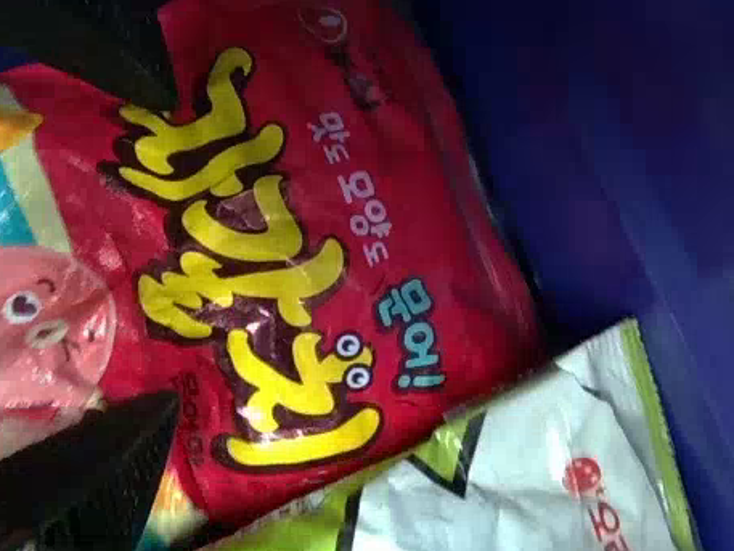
the point at x=220, y=275 depth value ... 17 centimetres.
the point at x=420, y=48 camera depth ... 19 centimetres.
the point at x=358, y=323 vs the point at x=468, y=85 closest ... The point at x=358, y=323.
dist the point at x=426, y=265 to the point at x=420, y=48 ... 7 centimetres.
